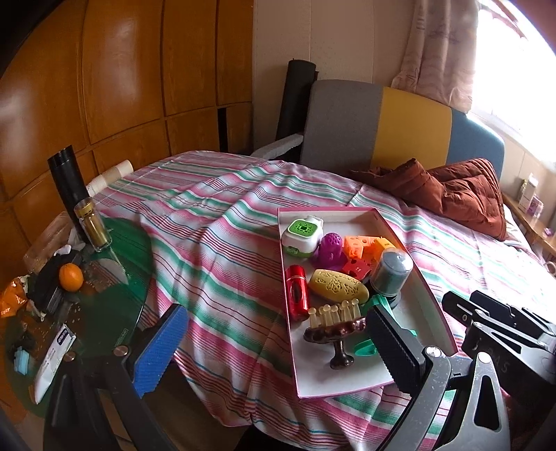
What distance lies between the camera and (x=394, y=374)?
2.65 inches

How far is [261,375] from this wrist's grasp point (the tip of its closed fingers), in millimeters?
108

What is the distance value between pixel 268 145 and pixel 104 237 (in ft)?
2.40

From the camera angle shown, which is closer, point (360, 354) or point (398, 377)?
point (398, 377)

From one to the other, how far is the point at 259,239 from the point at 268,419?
26.2 centimetres

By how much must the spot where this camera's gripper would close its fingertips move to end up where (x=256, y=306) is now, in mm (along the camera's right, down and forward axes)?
(-23, 42, 115)

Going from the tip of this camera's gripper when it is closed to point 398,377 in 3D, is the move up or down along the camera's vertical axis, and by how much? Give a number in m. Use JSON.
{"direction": "down", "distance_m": 0.021}

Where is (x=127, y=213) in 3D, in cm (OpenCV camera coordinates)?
(-34.4, -6.6, 40.4)

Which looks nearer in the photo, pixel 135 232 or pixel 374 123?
pixel 135 232

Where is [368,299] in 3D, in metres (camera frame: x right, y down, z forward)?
(0.114, 0.070, 0.239)

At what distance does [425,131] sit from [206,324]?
3.644 feet

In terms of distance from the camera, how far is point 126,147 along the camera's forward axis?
0.65m

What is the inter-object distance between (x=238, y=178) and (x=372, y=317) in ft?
1.62

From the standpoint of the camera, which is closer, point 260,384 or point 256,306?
point 260,384

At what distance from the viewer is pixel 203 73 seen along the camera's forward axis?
806mm

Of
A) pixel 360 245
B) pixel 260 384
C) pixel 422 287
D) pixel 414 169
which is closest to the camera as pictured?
pixel 260 384

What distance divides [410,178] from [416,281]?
0.30 meters

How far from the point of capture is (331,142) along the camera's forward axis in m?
0.98

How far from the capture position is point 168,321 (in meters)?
0.09

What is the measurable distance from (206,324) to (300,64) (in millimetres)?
1332

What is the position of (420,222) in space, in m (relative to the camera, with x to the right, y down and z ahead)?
(0.315, -0.044, 0.386)

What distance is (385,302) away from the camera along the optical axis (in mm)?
208

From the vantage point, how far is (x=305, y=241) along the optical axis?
0.28m

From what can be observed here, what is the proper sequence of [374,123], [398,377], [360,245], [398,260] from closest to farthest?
[398,377] < [398,260] < [360,245] < [374,123]

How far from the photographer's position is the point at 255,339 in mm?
212

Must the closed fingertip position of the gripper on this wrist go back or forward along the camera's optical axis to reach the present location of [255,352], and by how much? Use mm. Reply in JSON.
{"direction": "forward", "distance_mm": 69}

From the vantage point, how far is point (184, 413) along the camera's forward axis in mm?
167
